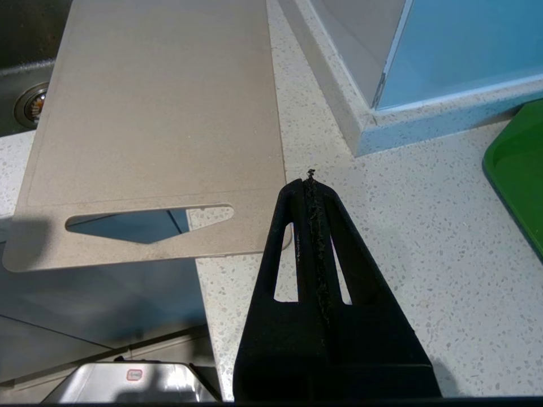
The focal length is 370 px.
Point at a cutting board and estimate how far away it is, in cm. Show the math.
Location: (157, 113)
Edge pixels: (35, 135), (280, 135)
Span in pixels = 280 - 35 = 245 px
Real span ≈ 26.1 cm
Distance = focal length · real span / span in pixels = 370 · 26.1 / 245 = 39.4 cm
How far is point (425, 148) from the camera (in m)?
0.367
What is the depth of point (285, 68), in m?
0.418
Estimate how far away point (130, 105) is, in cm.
40.4
